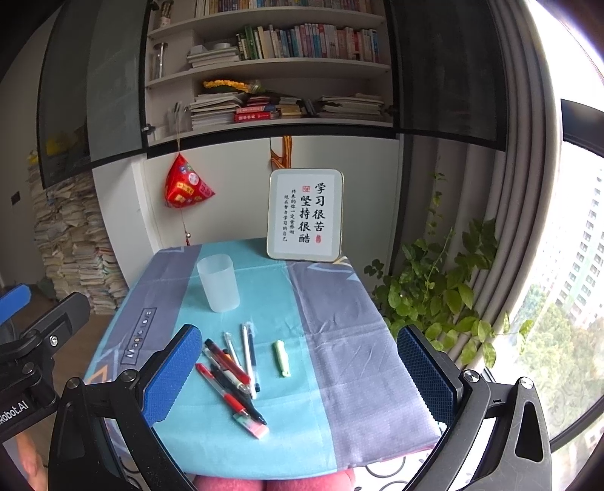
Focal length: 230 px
The distance from the camera to the surface at (168, 184) comes out to 66.9 centimetres.
The front-to-back separation from the surface at (173, 351) back to the surface at (461, 136) is 39.8 centimetres.
The straight-line distance between the surface at (214, 306) and the surface at (179, 353) is 37.2 centimetres.
